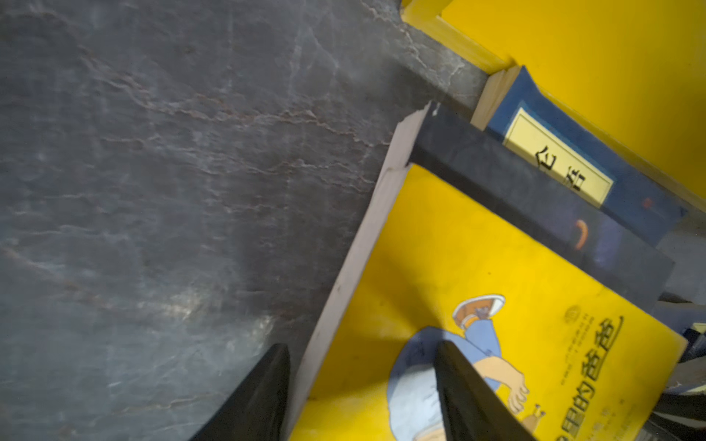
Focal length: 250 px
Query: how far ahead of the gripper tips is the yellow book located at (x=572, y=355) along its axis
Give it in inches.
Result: 0.5 inches
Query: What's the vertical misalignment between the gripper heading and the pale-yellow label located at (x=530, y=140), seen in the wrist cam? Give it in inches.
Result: 2.5 inches up
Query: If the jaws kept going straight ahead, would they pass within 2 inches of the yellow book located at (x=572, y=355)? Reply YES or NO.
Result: NO
